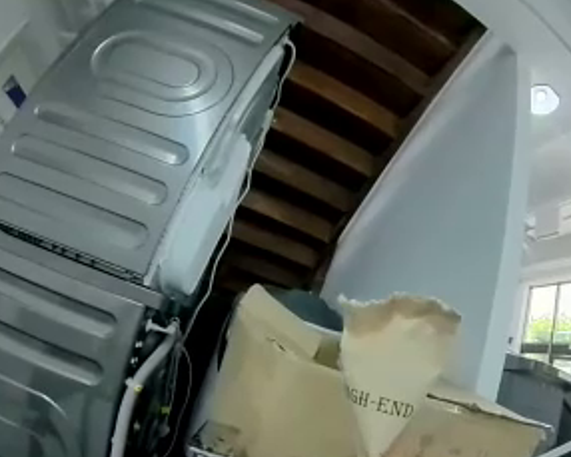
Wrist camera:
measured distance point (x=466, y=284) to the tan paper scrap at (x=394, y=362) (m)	0.91
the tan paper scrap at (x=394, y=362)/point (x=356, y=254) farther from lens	point (x=356, y=254)
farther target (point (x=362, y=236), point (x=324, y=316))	point (x=362, y=236)
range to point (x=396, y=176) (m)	1.95
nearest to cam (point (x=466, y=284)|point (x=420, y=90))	point (x=466, y=284)
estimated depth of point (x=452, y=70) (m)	1.44
